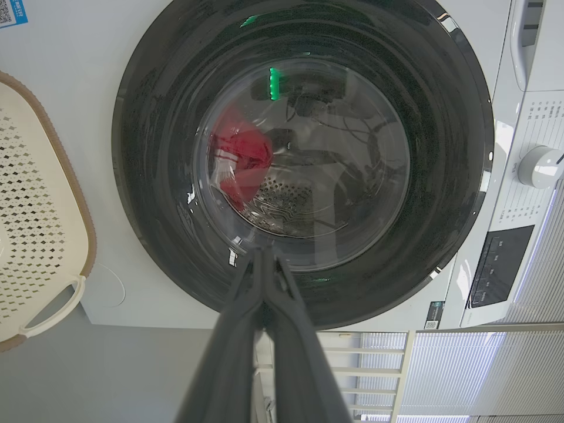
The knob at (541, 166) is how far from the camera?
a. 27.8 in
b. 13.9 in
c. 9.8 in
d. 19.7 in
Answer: b
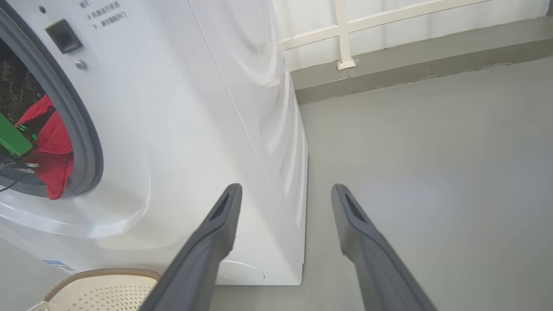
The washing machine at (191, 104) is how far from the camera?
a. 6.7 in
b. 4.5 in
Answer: a
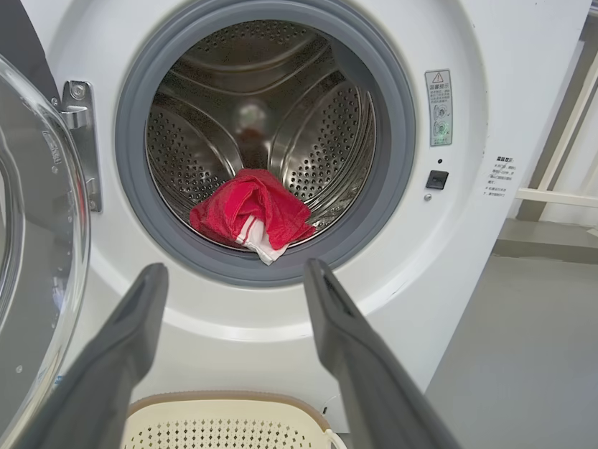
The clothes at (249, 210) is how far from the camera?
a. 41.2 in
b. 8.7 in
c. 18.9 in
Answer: c
